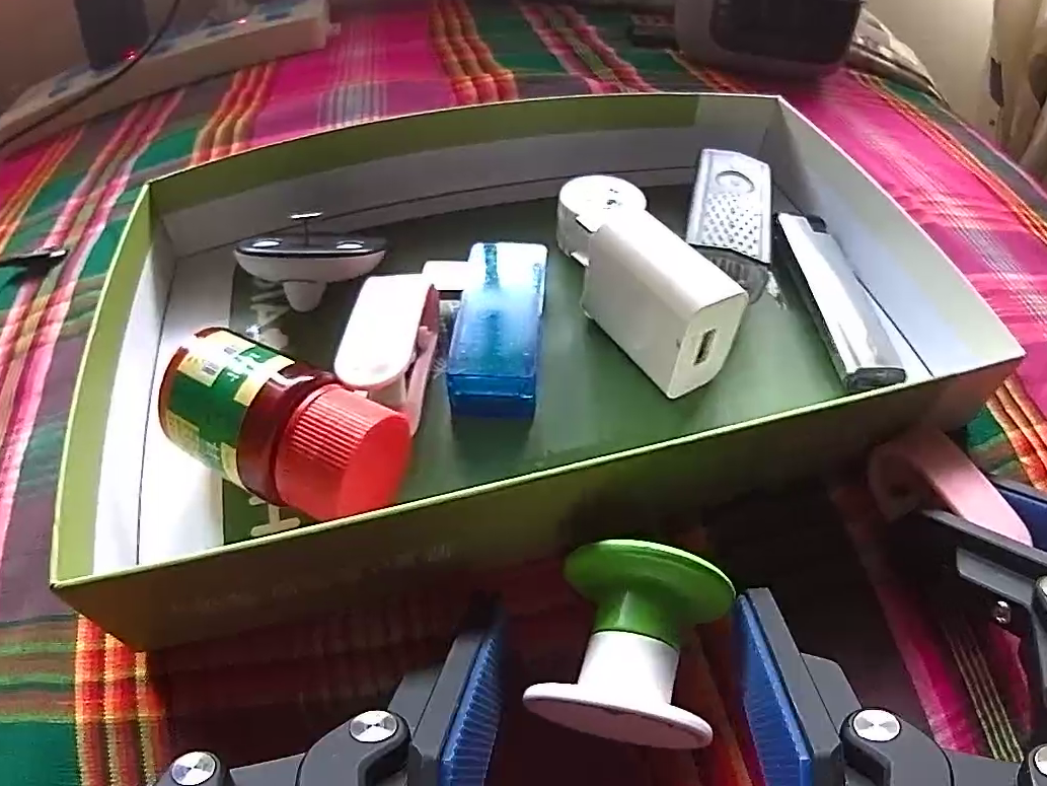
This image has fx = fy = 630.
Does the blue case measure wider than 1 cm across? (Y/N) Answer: Y
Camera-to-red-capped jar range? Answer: 11.0 cm.
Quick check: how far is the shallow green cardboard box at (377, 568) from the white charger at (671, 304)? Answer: 8.7 cm
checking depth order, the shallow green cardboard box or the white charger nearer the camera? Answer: The closer one is the shallow green cardboard box.
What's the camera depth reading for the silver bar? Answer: Around 18.9 cm.
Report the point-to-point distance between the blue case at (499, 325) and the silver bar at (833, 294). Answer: approx 10.8 cm
